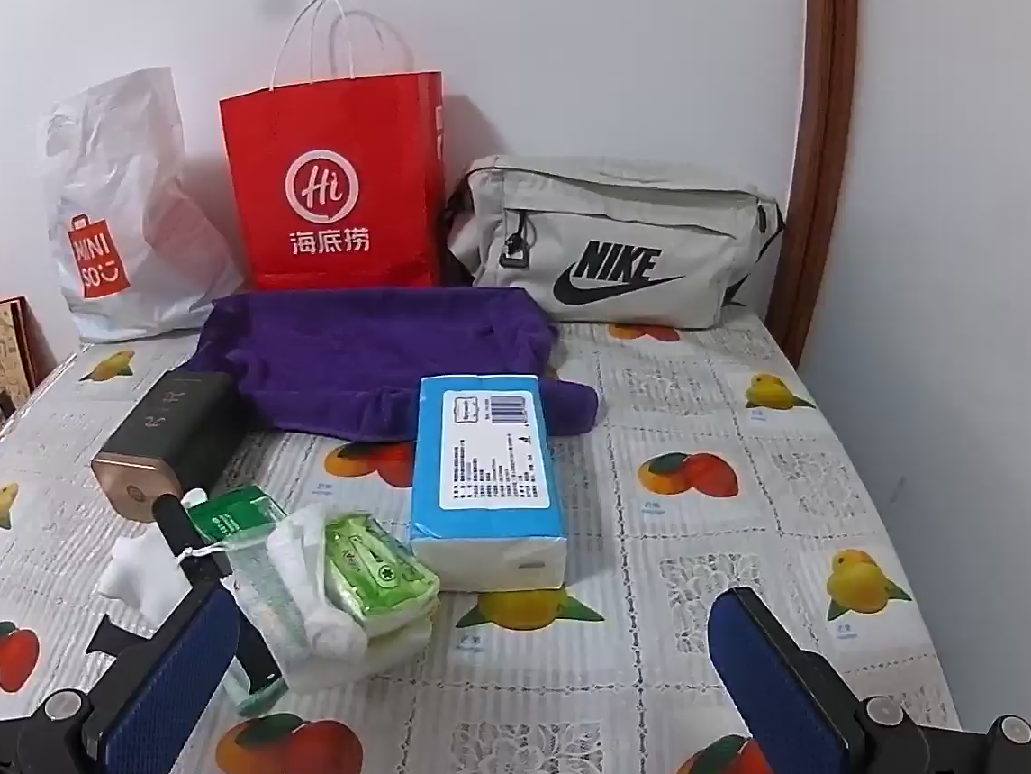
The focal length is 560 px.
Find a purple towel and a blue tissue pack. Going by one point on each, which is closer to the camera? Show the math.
Purple towel: pixel (339, 363), depth ~ 53.8 cm
Blue tissue pack: pixel (485, 522), depth ~ 30.8 cm
Comparison: 30.8 < 53.8
Closer: blue tissue pack
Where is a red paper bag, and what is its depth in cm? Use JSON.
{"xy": [335, 163], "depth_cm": 52.9}
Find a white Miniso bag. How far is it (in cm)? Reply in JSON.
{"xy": [140, 257], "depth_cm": 51.3}
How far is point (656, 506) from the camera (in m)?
0.389
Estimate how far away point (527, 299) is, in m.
0.569
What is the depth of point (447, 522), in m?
0.309
